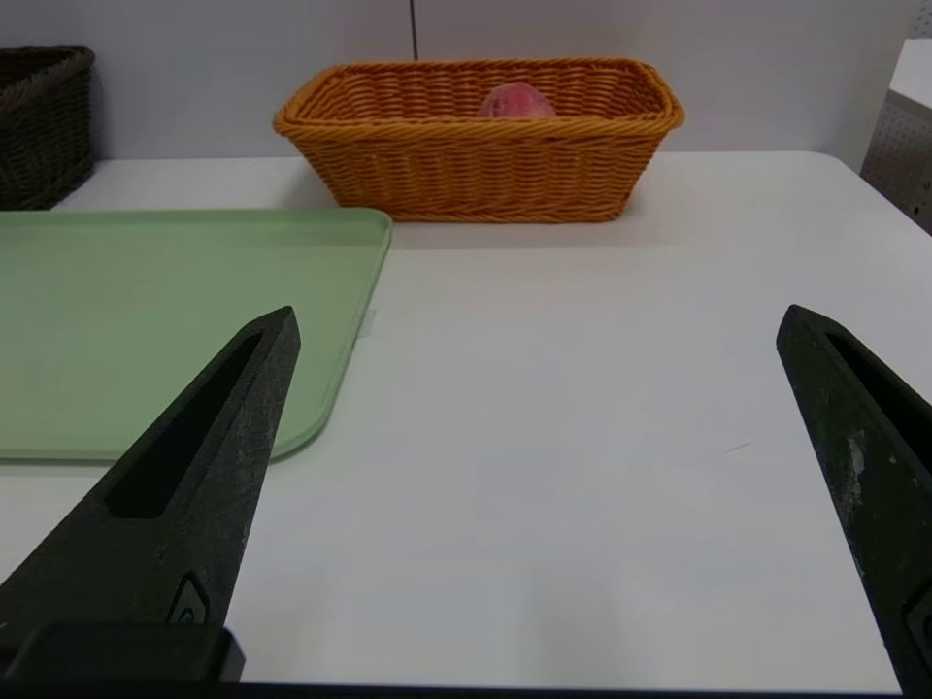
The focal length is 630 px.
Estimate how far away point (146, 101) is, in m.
0.621
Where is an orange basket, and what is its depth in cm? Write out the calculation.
Pixel: (477, 164)
Edges: (279, 135), (660, 142)
Apparent size = √((660 − 279)² + (142 − 135)²) = 381 px
Physical size ≈ 26.0 cm
Distance from the camera = focal length × physical size ÷ apparent size = 630 × 26.0 ÷ 381 = 43.0 cm
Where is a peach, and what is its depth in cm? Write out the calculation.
Pixel: (515, 101)
Edges: (484, 99), (547, 99)
Apparent size = 547 − 484 = 63 px
Physical size ≈ 5.0 cm
Distance from the camera = focal length × physical size ÷ apparent size = 630 × 5.0 ÷ 63 = 50.0 cm
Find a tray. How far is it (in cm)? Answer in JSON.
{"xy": [49, 320], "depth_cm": 39.5}
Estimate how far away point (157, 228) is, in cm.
49.8
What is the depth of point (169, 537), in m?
0.070
